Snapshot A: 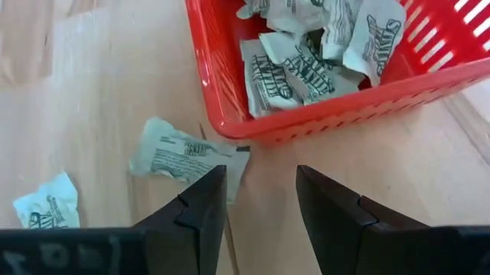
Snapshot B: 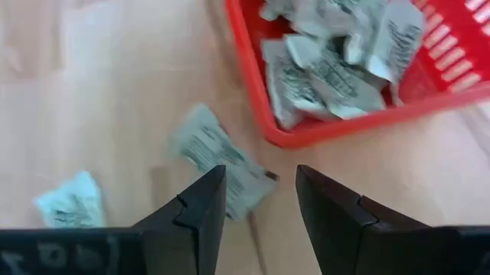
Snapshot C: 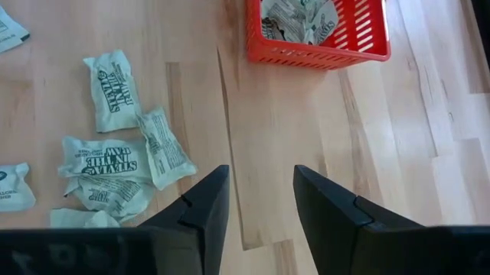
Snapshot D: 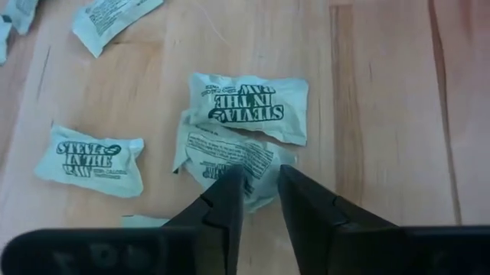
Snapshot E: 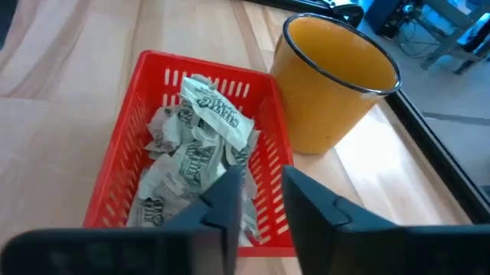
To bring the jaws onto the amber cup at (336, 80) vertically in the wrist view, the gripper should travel 1.2 inches up.
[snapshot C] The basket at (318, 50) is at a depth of 7.0 inches.
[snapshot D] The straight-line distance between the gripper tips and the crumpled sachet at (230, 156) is 0.7 inches.
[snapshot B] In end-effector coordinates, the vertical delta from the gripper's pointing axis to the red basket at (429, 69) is 1.7 inches up.
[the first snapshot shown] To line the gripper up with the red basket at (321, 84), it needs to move 1.0 inches right.
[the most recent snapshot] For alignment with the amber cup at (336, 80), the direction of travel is right.
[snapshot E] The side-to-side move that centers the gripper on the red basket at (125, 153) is 3.2 inches left.
